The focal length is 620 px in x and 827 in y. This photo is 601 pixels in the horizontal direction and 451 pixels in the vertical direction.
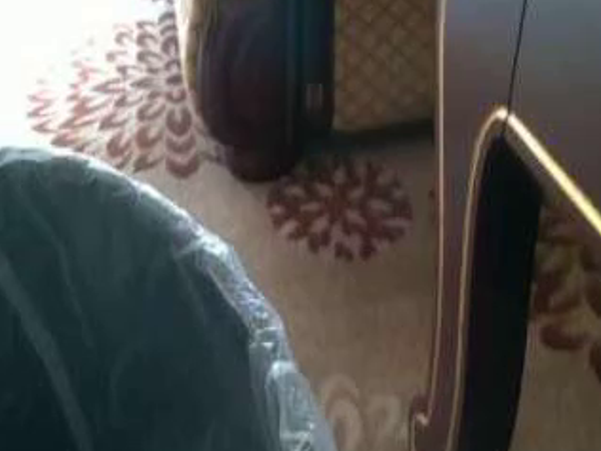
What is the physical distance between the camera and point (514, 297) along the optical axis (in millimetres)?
465

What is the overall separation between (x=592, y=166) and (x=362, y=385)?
1.300 feet

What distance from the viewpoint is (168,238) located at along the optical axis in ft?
0.722

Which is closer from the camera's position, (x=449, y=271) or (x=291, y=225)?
(x=449, y=271)

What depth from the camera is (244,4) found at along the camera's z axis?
843 millimetres

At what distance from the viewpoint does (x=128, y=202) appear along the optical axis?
22.4 cm

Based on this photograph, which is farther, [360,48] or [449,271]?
[360,48]

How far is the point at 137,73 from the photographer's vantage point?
48.49 inches

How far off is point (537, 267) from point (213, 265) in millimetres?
704

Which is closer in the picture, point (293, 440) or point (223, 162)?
point (293, 440)

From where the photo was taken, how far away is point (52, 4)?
1.487 metres

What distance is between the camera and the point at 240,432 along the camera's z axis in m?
0.218

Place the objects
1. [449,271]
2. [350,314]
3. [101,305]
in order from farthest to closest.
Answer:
1. [350,314]
2. [449,271]
3. [101,305]

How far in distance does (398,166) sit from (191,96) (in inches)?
13.02

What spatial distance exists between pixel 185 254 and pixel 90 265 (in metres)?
0.042

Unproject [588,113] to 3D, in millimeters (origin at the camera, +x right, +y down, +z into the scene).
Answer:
(144, -41, 323)

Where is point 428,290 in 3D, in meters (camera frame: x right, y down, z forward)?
(0.162, 0.063, 0.794)

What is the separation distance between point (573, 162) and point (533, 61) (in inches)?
2.03

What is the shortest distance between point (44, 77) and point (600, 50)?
1.128 meters

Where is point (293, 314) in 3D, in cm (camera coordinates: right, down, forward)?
(-0.9, 8.4, 76.4)

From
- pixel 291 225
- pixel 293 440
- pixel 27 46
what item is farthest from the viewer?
pixel 27 46

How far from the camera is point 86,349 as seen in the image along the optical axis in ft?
0.786

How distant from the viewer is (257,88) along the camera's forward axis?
0.894 metres
